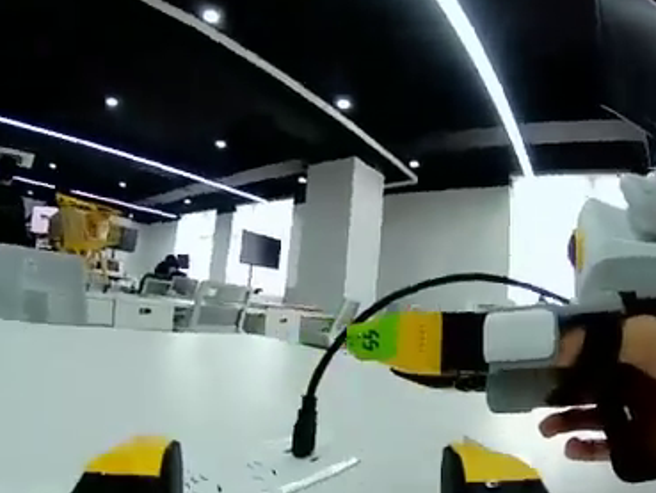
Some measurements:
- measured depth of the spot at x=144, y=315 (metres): 1.99
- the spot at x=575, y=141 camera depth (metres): 3.24
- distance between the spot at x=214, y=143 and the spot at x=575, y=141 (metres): 4.43
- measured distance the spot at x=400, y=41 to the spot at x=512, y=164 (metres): 2.44
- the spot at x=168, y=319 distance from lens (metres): 2.12
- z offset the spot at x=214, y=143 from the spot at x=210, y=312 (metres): 2.39
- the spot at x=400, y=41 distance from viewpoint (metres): 2.71
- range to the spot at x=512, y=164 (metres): 4.30
